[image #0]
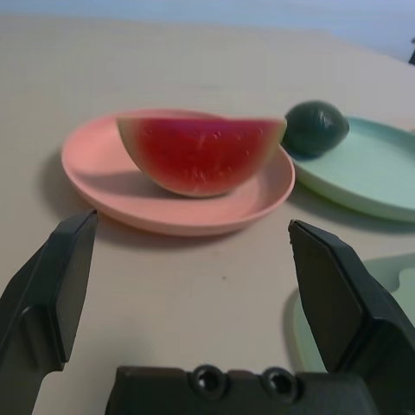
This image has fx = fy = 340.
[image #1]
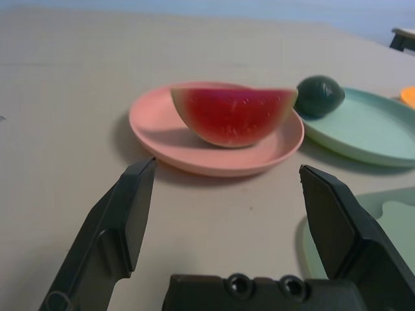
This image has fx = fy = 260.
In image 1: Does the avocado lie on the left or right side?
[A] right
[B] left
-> [A]
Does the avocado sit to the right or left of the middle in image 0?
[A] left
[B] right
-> [B]
